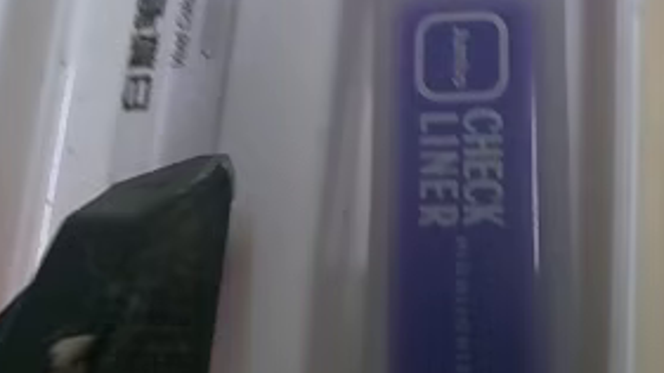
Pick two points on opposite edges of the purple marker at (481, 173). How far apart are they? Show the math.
Real span ≈ 2.4 cm
Edge pixels: (376, 173), (565, 173)
Span in pixels = 565 - 376 = 189 px
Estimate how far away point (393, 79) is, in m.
0.124
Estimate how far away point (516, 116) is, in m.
0.119
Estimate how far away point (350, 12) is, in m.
0.135
